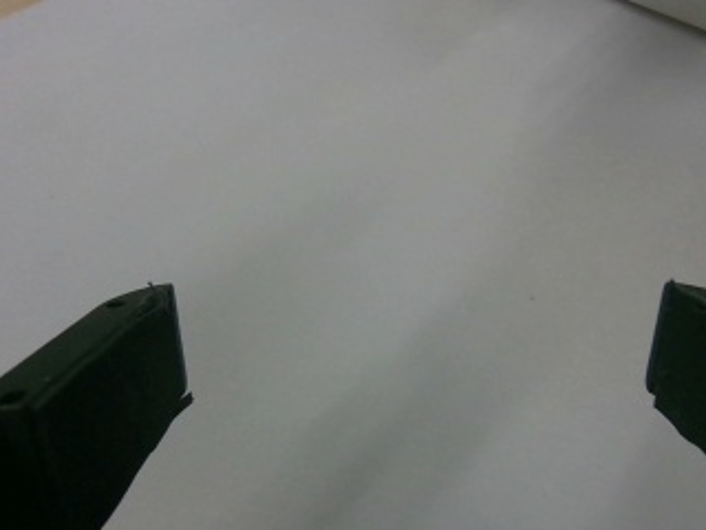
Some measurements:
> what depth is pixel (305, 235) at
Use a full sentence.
Looking through the camera, pixel (305, 235) is about 0.215 m away.
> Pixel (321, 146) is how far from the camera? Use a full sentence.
The distance between the lens and pixel (321, 146) is 0.244 m.
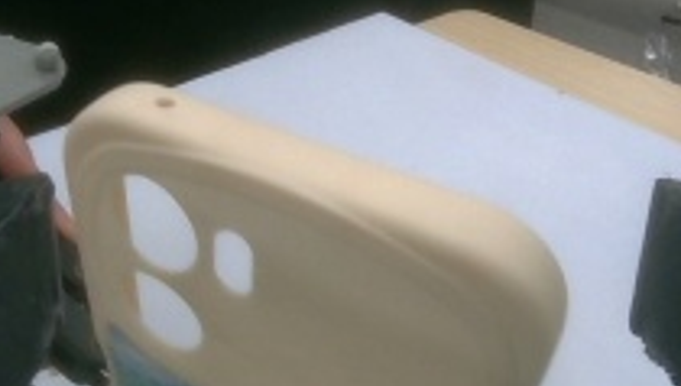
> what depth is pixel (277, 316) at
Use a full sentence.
Looking through the camera, pixel (277, 316) is about 0.111 m away.
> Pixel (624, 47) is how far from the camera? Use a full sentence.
The distance between the lens and pixel (624, 47) is 1.970 m.
